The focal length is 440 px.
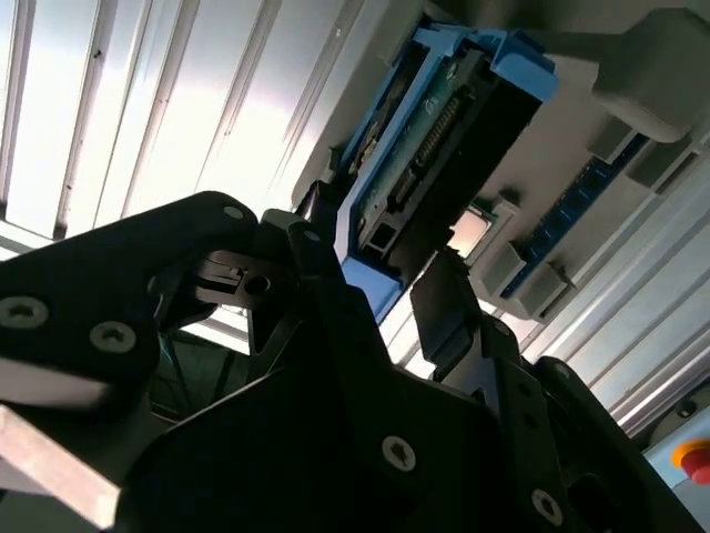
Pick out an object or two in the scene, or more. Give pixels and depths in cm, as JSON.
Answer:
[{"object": "ribbed counter", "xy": [132, 122], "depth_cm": 27.4}]

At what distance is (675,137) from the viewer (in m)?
0.135

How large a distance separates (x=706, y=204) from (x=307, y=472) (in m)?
0.353

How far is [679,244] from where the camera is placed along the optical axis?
0.317 metres

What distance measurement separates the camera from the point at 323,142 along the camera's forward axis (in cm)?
27.8

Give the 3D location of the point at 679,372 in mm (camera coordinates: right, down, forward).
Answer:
(286, 94, 380)

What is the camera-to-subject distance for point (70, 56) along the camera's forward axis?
0.254 metres

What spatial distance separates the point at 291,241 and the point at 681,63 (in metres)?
0.120

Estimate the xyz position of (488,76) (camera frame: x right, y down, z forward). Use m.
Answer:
(0.036, -0.050, 0.116)

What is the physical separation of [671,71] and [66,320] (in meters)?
0.158

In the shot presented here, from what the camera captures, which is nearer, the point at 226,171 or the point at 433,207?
the point at 433,207

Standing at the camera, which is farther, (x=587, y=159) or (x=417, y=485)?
(x=587, y=159)

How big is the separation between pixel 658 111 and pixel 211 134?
0.237m

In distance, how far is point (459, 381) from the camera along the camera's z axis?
108 mm

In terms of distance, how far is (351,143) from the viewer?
0.828 feet

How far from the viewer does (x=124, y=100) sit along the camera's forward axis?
26.7cm

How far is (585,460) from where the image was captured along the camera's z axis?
0.094m

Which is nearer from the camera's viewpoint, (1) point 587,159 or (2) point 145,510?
(2) point 145,510
